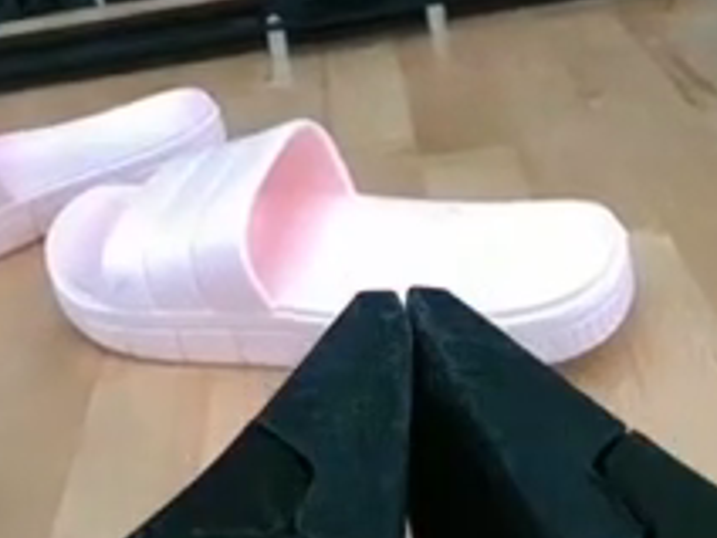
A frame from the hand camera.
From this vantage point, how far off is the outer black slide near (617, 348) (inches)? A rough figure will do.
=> The camera can't see the outer black slide from here.
how far is the spot at pixel (715, 302) from the pink slides near (346, 235) in real life
Give it in inches. A rough figure will do.
=> Roughly 6 inches.
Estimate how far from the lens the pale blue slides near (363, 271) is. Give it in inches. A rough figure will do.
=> I can't see the pale blue slides here.
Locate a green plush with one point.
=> I don't see the green plush anywhere in the frame.
So how far away from us is the spot at pixel (576, 241) in this picture (inches)? A rough figure will do.
=> Roughly 16 inches.
